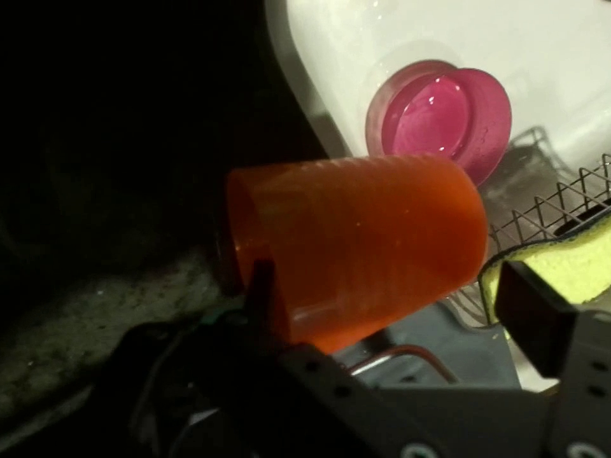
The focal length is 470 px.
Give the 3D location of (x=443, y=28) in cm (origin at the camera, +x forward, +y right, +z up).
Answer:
(41.1, 12.0, 17.5)

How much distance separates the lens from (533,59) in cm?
45.2

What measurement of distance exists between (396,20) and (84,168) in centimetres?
31.2

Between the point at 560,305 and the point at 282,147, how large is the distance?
11.5cm

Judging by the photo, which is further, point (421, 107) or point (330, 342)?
point (421, 107)

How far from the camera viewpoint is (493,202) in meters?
0.50

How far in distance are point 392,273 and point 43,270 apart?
0.462 feet

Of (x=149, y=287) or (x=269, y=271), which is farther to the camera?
(x=149, y=287)

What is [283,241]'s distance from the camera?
0.14m

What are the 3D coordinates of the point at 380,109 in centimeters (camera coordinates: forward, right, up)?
(41.7, 6.6, 10.6)

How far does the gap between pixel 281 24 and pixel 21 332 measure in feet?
0.56

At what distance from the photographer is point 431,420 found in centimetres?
8.4

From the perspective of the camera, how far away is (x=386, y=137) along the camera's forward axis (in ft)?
1.38

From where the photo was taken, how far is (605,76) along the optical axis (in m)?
0.48

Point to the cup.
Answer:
(371, 242)

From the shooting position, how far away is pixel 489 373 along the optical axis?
26.4cm

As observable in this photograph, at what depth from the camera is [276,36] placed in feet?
0.57

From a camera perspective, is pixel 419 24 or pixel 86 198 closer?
pixel 86 198
